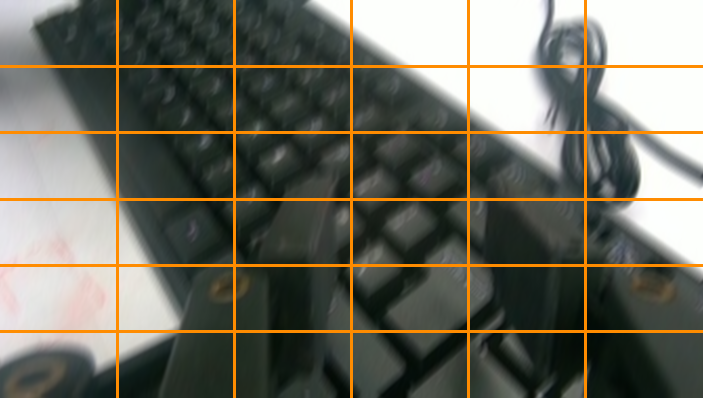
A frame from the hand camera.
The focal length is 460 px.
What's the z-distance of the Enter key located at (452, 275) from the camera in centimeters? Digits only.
13.5
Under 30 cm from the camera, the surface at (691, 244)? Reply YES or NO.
YES
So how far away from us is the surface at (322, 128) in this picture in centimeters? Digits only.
17.9
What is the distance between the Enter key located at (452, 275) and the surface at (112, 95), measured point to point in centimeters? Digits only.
17.3
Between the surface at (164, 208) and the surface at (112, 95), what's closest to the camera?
surface at (164, 208)
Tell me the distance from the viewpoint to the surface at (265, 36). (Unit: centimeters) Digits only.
22.3
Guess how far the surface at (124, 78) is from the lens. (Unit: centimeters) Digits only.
22.0
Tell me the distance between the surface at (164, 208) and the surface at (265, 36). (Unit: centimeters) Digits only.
10.4
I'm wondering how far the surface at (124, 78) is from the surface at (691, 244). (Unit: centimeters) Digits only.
25.0
